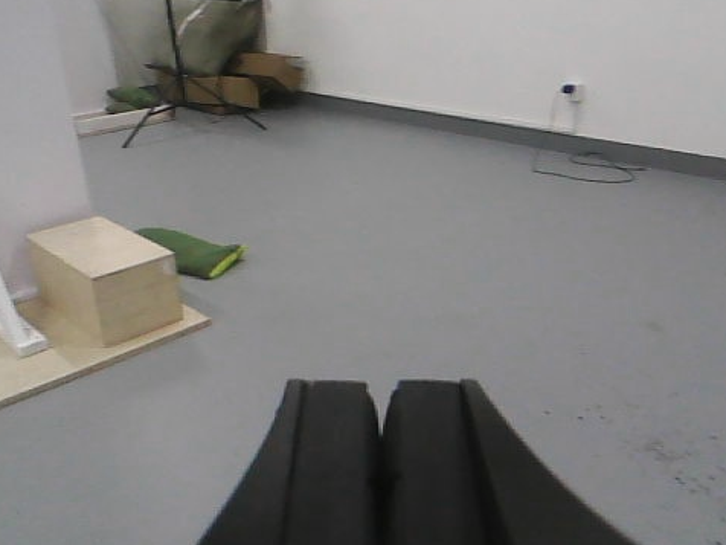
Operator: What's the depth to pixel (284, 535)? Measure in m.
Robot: ~0.09 meters
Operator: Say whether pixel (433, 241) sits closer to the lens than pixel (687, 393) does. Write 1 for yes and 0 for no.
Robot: 0
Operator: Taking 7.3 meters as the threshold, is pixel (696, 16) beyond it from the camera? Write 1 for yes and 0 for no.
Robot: 0
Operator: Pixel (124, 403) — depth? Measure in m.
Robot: ~1.83 meters
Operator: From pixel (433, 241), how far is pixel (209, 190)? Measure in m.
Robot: ~1.20 meters
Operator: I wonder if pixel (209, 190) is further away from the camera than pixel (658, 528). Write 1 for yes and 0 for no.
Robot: 1
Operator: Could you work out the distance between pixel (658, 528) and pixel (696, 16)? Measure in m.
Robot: ~2.36 meters
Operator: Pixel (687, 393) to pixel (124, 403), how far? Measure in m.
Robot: ~1.32 meters
